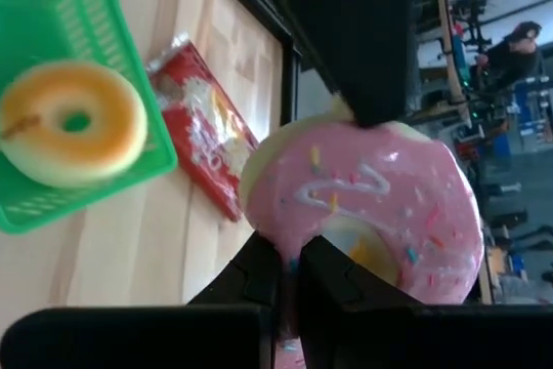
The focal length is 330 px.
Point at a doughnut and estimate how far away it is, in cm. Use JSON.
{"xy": [67, 92], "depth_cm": 19.8}
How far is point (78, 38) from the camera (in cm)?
23.3
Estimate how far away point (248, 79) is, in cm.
41.5
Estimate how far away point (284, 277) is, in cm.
8.5
